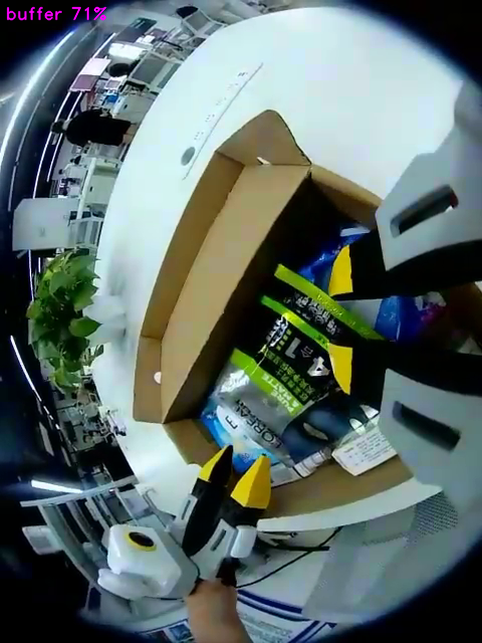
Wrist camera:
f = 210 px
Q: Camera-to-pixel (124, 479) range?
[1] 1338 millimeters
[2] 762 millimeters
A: 1
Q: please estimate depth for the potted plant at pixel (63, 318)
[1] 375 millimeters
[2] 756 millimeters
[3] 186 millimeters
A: 1
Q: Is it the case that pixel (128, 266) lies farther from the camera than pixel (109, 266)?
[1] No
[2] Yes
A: 1
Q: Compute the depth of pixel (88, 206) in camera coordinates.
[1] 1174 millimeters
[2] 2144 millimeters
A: 2
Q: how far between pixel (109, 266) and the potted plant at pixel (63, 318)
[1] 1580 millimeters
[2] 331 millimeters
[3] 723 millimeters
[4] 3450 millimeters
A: 2
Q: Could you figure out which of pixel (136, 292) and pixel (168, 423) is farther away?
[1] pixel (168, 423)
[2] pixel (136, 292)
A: 2
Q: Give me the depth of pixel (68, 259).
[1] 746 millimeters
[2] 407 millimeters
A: 2
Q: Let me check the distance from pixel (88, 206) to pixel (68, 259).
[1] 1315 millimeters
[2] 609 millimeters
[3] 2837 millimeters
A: 3
